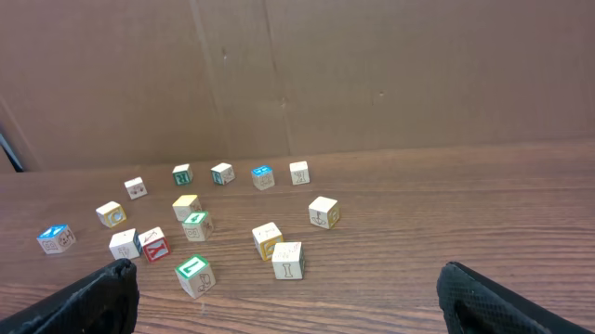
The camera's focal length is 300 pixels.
Input: Seen from the camera, does the wooden cube @ 192,272 have to move closer or farther to get over to the yellow-sided cube @ 110,212?
Output: Farther
Input: I need to know whether the wooden cube @ 192,272 is too wide for fingers that open to 70 millimeters. Is it? True or false?
Output: False
Input: In terms of width, is the green-faced cube @ 197,225 larger than 20 millimeters? True or false?
Output: True
Input: How far should the green-faced cube @ 197,225 move left/right, up/down and forward/back, in the camera's frame, to reach where the yellow-sided cube @ 110,212 is?
Output: 169 millimeters to the left, 6 millimeters up and 76 millimeters forward
